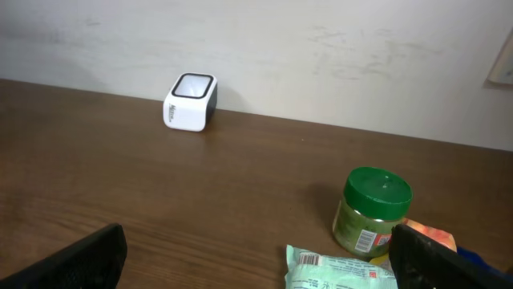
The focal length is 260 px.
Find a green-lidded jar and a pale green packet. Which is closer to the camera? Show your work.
Green-lidded jar: at (374, 212), depth ~ 25.9 cm
Pale green packet: at (341, 269), depth ~ 23.1 cm
Comparison: 23.1 < 25.9
Answer: pale green packet
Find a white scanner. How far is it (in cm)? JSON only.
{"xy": [191, 102], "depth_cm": 51.9}
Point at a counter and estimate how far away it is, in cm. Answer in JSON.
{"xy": [160, 185], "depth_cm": 38.4}
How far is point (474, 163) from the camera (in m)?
0.51
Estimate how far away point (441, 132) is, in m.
0.57
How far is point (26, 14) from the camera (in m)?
0.64
